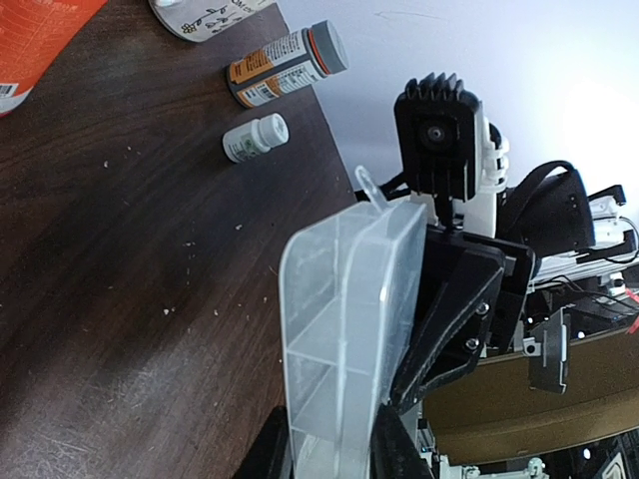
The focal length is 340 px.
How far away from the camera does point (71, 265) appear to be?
0.12 metres

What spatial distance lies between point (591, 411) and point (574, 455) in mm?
1862

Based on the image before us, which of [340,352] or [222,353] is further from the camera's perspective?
[222,353]

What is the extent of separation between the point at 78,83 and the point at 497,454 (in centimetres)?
329.1

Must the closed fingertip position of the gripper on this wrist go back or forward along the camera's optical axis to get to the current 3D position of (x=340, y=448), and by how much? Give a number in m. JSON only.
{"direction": "back", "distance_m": 0.021}

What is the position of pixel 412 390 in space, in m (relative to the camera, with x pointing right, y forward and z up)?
(0.031, 0.114, -0.052)

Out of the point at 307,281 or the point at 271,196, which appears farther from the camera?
the point at 271,196

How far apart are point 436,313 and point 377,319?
7.3 cm

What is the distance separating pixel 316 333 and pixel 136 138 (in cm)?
18.1

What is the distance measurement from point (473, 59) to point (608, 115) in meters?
0.32

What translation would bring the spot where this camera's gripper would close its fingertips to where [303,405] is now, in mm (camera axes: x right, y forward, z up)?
(-7, -23, 18)

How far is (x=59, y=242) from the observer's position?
0.12 meters

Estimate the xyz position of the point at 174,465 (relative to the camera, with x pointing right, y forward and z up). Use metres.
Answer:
(-0.086, 0.147, -0.120)

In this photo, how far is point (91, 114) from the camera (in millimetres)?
144

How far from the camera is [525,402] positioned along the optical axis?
2232 mm

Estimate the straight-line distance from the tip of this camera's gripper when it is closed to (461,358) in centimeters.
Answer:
8.8

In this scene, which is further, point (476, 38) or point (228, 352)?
point (476, 38)

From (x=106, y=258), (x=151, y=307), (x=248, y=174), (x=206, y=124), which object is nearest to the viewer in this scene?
(x=106, y=258)

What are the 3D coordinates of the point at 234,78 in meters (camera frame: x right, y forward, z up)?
(-0.088, 0.276, 0.159)

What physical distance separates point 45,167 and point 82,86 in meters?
0.06

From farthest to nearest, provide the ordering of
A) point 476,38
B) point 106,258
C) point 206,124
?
point 476,38, point 206,124, point 106,258

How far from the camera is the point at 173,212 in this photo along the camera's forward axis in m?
0.20

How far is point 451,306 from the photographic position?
12.7cm

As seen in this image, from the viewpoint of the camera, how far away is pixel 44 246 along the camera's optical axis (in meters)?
0.11

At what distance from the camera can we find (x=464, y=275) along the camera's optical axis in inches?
5.38

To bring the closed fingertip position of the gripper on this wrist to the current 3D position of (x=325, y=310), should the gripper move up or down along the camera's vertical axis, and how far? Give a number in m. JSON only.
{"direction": "up", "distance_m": 0.041}

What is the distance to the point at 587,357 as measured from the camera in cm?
217.0
